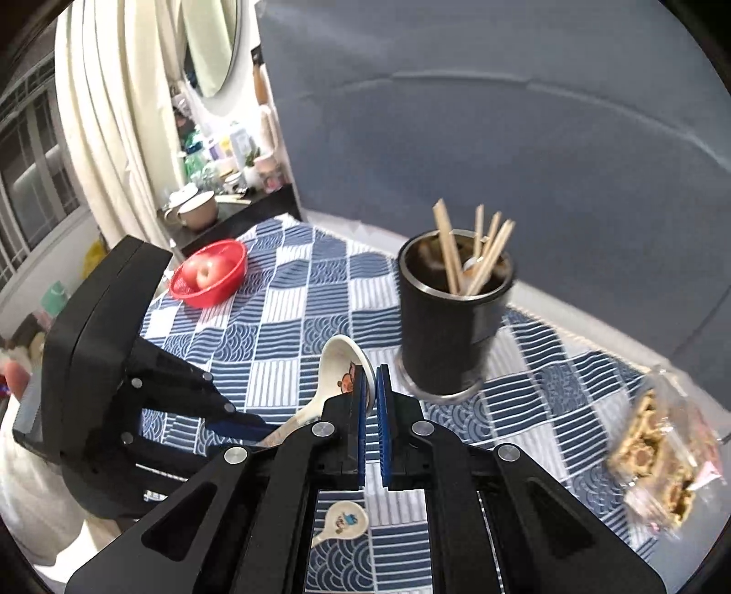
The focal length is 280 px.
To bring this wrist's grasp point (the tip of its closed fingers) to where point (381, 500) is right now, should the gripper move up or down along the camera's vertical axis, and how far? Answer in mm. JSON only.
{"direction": "down", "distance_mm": 158}

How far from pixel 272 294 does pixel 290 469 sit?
43.9 cm

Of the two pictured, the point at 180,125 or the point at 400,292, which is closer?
the point at 400,292

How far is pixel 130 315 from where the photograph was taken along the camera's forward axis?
2.69 inches

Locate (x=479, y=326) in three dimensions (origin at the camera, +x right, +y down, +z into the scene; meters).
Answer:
(0.093, 0.018, 0.215)

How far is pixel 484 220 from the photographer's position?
15.38 inches

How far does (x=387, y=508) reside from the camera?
22.4 centimetres

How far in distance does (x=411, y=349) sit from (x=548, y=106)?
0.33m

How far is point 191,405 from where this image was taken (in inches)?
5.49

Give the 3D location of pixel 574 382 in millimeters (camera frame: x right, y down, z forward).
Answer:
(270, 101, 278)

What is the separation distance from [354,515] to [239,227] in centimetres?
66.5

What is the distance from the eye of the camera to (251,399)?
33.3 centimetres

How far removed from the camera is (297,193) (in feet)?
2.36

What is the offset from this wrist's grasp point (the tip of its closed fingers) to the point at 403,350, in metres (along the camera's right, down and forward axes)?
(0.042, 0.015, 0.179)

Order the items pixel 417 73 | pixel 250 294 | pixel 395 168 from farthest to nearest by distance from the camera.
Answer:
pixel 250 294 → pixel 395 168 → pixel 417 73

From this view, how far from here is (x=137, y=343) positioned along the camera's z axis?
136mm

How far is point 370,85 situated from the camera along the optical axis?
35.9 cm

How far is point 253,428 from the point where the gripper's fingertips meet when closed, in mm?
86

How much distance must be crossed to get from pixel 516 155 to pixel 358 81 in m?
0.29

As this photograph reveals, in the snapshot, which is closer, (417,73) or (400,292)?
(400,292)

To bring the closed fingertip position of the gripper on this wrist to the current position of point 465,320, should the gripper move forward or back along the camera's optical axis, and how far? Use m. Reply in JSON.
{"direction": "forward", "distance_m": 0.078}

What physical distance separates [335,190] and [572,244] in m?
0.49

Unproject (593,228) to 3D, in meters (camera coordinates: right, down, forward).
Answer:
(0.295, -0.097, 0.263)

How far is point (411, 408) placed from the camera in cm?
9.2

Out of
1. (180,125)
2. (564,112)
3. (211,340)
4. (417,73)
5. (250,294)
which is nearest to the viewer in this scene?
(564,112)

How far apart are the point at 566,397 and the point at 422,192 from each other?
1.250ft

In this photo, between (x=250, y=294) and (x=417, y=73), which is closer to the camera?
(x=417, y=73)
